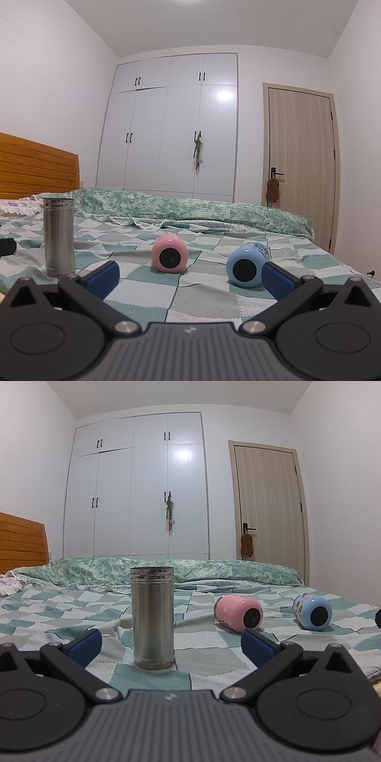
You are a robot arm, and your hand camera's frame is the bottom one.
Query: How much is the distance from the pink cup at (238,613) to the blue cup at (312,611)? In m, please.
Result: 0.17 meters
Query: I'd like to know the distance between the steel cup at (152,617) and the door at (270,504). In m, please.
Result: 2.49 meters
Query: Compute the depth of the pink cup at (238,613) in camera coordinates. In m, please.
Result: 0.46 meters
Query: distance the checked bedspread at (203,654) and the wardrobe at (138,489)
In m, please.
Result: 2.37 meters
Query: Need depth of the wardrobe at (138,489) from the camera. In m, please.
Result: 2.36 meters
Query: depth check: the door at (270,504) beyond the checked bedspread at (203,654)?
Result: yep
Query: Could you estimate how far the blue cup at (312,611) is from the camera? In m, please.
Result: 0.43 meters
